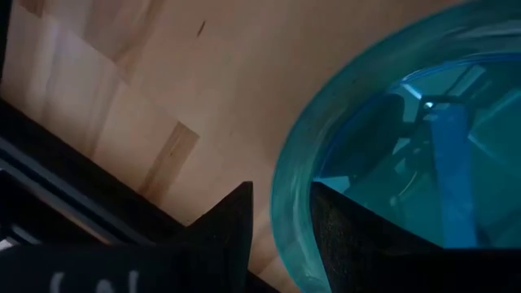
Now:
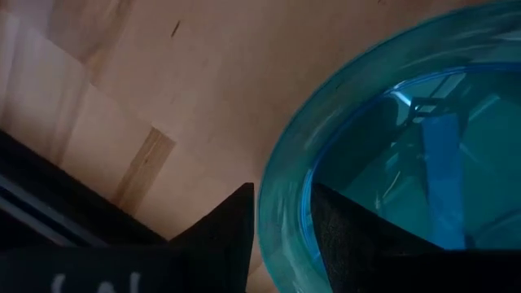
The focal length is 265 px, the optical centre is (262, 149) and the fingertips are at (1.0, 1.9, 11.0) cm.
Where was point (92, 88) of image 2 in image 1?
[124, 85]
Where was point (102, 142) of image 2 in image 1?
[131, 137]
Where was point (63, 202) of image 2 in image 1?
[96, 192]
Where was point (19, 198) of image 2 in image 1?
[58, 187]
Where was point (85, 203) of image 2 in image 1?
[115, 194]
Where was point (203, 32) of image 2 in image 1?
[226, 32]
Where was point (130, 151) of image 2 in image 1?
[157, 145]
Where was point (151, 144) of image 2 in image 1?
[176, 138]
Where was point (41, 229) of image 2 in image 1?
[76, 216]
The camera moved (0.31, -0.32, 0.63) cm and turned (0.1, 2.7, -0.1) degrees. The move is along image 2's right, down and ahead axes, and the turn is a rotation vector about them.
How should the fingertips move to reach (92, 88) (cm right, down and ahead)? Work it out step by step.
In image 1: (124, 85)
Lens distortion: small
Corrected for the turn = (124, 85) rotated by (-0.1, -2.7, 0.1) degrees = (108, 84)
Shift in x = 108 − 92 = 16 px
Pixels from centre = 108 − 262 = -154 px
Depth = (focal length × move right − pixels from centre × move ahead) ÷ shift = (265 × 0.31 − (-154) × 0.63) ÷ 16 = (82.15 − (-97.02)) ÷ 16 = 179.17 ÷ 16 = 11.2 cm
Right of the camera = (x − centre x) × depth ÷ focal length = (92 − 262) × 11.2 ÷ 265 = -7.2 cm
Down from the camera = (y − centre y) × depth ÷ focal length = (88 − 149) × 11.2 ÷ 265 = -2.6 cm
From the fingertips = (right, down, depth) − fingertips = (-7.2, -2.6, 11.2) − (1.0, 1.9, 11.0) = (-8.2, -4.5, 0.2) cm
Between the fingers? no
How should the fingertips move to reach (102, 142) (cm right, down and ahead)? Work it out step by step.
In image 1: (131, 137)
Lens distortion: small
Corrected for the turn = (131, 137) rotated by (-0.1, -2.7, 0.1) degrees = (115, 137)
Shift in x = 115 − 102 = 13 px
Pixels from centre = 115 − 262 = -147 px
Depth = (focal length × move right − pixels from centre × move ahead) ÷ shift = (265 × 0.31 − (-147) × 0.63) ÷ 13 = (82.15 − (-92.61)) ÷ 13 = 174.76 ÷ 13 = 13.4 cm
Right of the camera ≈ -8.2 cm
Down from the camera ≈ -0.3 cm
From the fingertips = (right, down, depth) − fingertips = (-8.2, -0.3, 13.4) − (1.0, 1.9, 11.0) = (-9.2, -2.2, 2.4) cm
Between the fingers? no
